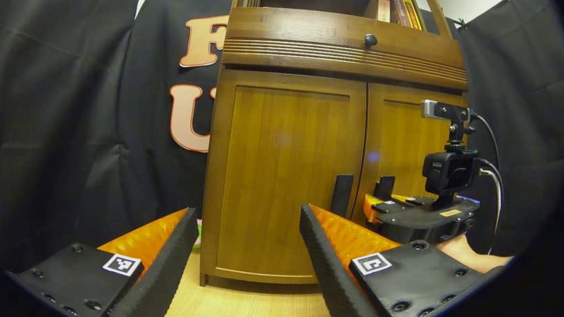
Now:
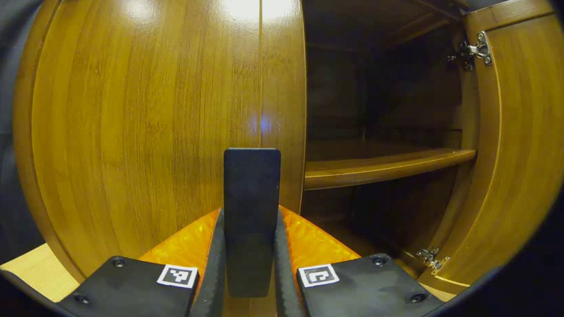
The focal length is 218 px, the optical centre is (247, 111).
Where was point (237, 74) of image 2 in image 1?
[338, 145]
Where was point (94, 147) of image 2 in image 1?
[273, 172]
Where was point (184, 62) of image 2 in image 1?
[318, 139]
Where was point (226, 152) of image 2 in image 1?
[337, 176]
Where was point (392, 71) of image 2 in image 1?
hidden
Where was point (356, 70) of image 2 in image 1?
hidden
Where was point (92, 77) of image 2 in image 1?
[274, 142]
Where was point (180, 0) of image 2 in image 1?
[316, 109]
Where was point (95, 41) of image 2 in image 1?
[274, 124]
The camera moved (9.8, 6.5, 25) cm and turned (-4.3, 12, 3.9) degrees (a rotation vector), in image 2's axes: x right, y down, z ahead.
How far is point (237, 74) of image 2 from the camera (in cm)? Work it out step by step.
In image 1: (338, 145)
Lens distortion: too large to triangulate
Depth ≈ 15.9 cm
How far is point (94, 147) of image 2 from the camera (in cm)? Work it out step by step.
In image 1: (273, 172)
Lens distortion: too large to triangulate
Depth ≈ 14.5 cm
